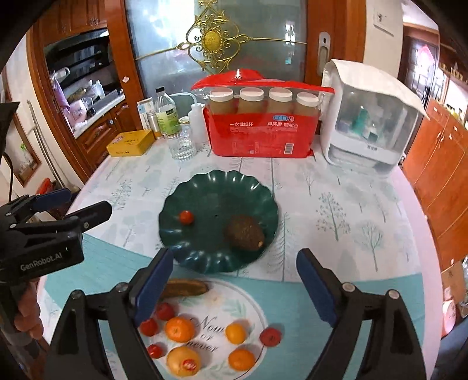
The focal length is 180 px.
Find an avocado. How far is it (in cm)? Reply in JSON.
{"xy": [245, 232], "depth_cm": 28.4}
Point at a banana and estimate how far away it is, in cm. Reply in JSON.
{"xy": [184, 288], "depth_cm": 25.4}
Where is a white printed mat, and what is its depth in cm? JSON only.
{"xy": [214, 335], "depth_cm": 22.7}
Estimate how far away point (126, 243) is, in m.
0.337
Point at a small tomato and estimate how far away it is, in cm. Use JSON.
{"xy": [186, 217], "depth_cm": 34.5}
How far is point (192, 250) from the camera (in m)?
0.318
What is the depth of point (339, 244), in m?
0.311
